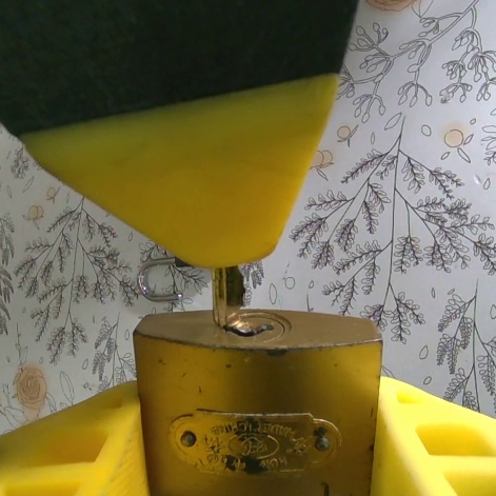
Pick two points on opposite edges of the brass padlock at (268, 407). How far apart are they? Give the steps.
Real span ≈ 4.5 cm
Endpoints: (141, 407), (377, 407)
Span in pixels = 377 - 141 = 236 px
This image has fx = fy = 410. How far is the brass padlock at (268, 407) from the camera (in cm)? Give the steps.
Distance = focal length * real span / span in pixels = 410 * 4.5 / 236 = 7.8 cm
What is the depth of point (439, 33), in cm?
21.0
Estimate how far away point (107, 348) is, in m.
0.26
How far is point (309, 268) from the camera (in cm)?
22.1
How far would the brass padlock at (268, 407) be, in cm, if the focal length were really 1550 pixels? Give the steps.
Distance = focal length * real span / span in pixels = 1550 * 4.5 / 236 = 29.6 cm
